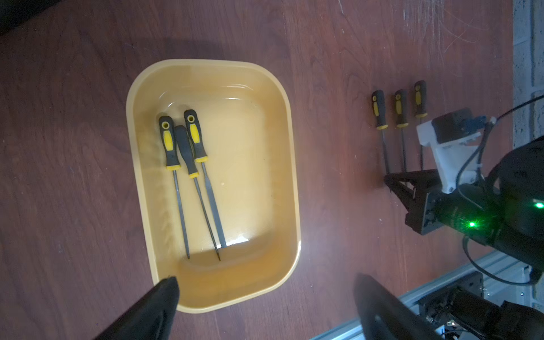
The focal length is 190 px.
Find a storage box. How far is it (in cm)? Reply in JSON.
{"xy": [253, 177], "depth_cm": 28.1}
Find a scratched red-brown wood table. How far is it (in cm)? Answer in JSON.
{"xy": [74, 118], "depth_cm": 21.7}
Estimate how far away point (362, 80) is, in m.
0.331
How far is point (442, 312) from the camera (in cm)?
42.4
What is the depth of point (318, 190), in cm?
31.8
